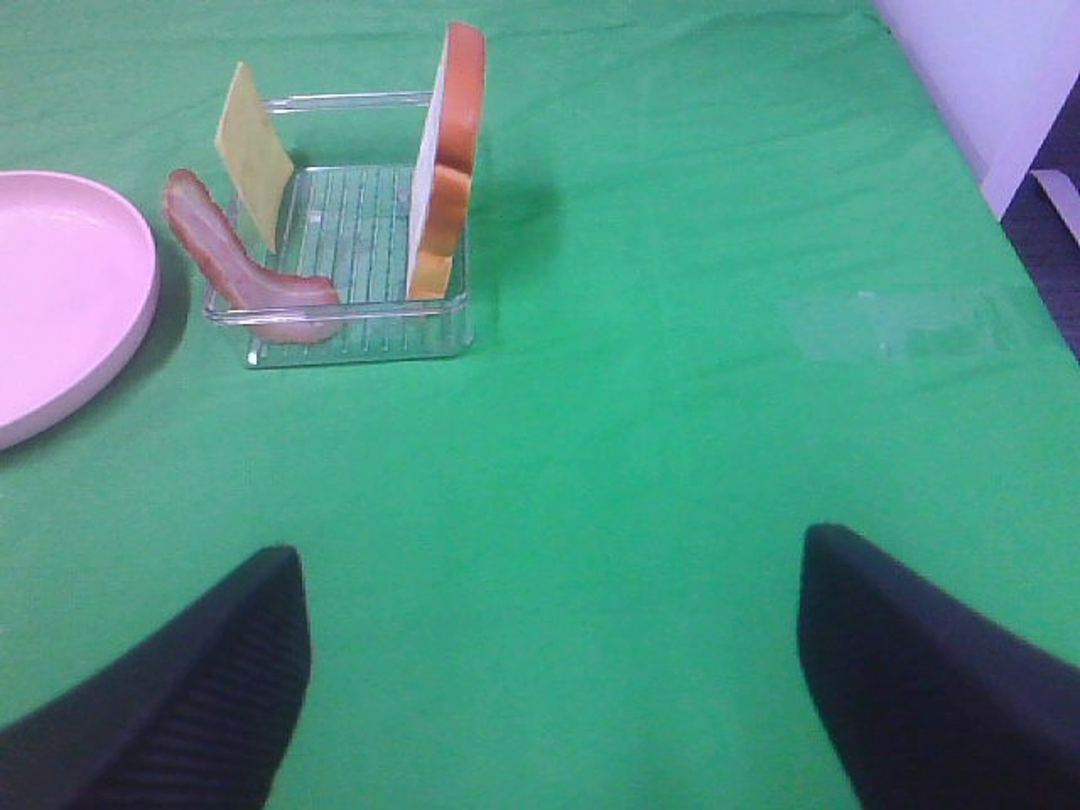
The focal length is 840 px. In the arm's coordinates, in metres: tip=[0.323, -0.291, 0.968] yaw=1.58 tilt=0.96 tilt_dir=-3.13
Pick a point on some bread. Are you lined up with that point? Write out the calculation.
Bread: at (448, 169)
Where the gripper would land if it went straight down: below the picture
Offset right in the picture ≈ -0.038 m
Offset up in the picture ≈ 0.269 m
Picture right, in the arm's axes = (cos(yaw), sin(yaw)) = (cos(1.58), sin(1.58)) = (-0.009, 1.000)
Picture up, in the arm's axes = (-sin(yaw), cos(yaw)) = (-1.000, -0.009)
Move = offset right · picture right + offset up · picture up = -0.038 · (-0.009, 1.000) + 0.269 · (-1.000, -0.009) = (-0.269, -0.040) m
Target = tip + move = (0.323, -0.291) + (-0.269, -0.040) = (0.054, -0.331) m
Length of the move = √((-0.269)² + (-0.040)²) = 0.272 m
Lined up (within 0.02 m)? 0.272 ≥ 0.02, so no
